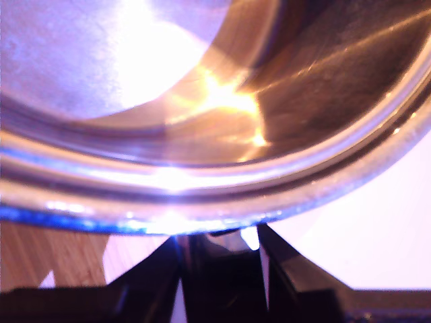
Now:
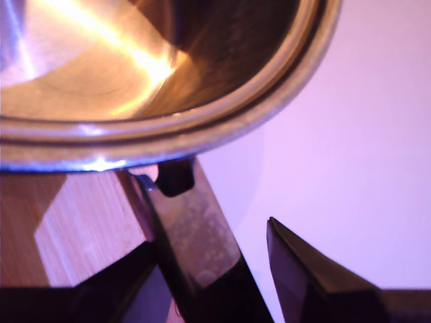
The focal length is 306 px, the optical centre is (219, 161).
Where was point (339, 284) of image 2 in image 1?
on the gripper
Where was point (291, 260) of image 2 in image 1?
on the gripper
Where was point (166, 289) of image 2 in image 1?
on the gripper
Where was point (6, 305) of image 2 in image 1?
on the gripper
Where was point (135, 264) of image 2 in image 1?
on the gripper
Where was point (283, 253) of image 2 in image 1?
on the gripper
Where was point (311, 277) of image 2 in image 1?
on the gripper
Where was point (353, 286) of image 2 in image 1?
on the gripper
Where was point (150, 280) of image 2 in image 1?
on the gripper
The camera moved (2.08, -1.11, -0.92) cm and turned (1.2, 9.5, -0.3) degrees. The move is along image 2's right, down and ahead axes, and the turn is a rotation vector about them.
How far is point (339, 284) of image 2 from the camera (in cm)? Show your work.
Same point in image 1: it moves with the camera, so can't triangulate
Depth ≈ 7.9 cm
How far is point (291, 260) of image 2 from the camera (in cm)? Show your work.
Same point in image 1: it moves with the camera, so can't triangulate
Depth ≈ 9.8 cm
